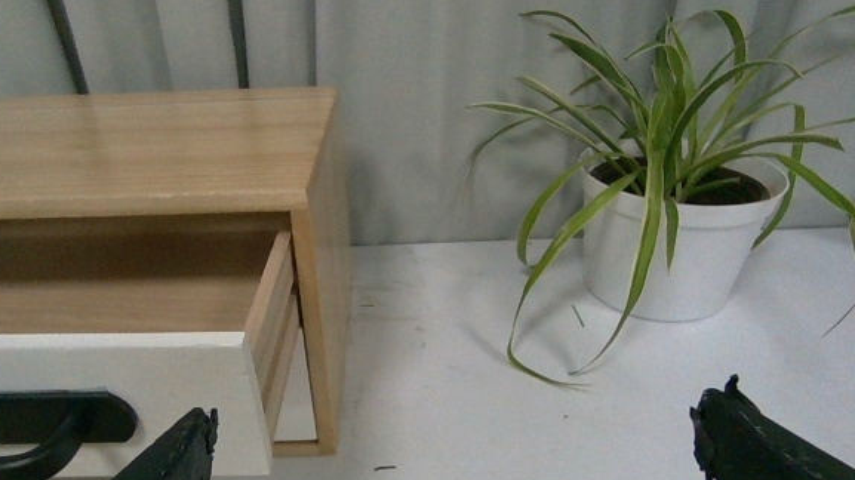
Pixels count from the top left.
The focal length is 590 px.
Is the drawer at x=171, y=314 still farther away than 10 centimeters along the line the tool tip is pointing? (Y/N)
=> Y.
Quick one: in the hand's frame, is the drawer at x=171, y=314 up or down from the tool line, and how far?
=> Down 13.4 centimeters.
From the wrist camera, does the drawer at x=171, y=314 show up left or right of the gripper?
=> Left.
